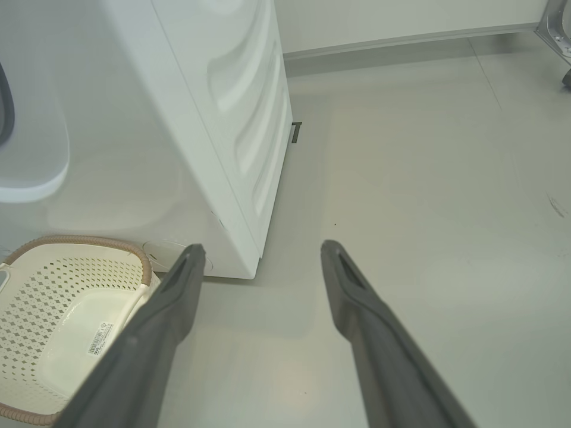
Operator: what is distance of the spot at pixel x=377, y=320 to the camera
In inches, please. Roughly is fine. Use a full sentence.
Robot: The range from the camera to the spot at pixel x=377, y=320 is 3 inches.
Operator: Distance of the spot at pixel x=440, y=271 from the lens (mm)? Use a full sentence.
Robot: In this image, the depth of the spot at pixel x=440, y=271 is roughly 460 millimeters.
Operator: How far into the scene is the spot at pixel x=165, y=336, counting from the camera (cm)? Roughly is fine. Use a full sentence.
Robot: The spot at pixel x=165, y=336 appears at a camera distance of 7 centimeters.
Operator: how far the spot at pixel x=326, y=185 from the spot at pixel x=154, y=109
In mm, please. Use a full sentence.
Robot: The estimated distance from the spot at pixel x=154, y=109 to the spot at pixel x=326, y=185 is 423 millimeters.
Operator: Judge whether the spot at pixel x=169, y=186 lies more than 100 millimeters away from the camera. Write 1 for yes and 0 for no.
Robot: 1
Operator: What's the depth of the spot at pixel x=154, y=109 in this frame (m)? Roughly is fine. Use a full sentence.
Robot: The range from the camera to the spot at pixel x=154, y=109 is 0.22 meters.
